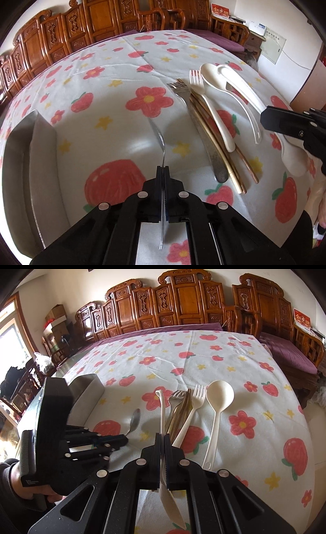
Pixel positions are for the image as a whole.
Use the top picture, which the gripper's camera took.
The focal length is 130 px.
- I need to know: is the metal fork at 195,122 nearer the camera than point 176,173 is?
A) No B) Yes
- A
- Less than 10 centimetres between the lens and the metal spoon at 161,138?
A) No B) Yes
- A
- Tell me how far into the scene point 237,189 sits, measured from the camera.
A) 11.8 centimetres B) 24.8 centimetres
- A
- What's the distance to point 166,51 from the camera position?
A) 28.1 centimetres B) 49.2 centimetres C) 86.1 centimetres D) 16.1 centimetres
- A
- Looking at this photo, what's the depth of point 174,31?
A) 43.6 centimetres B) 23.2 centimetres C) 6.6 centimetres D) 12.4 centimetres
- A
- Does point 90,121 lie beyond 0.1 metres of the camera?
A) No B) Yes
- B
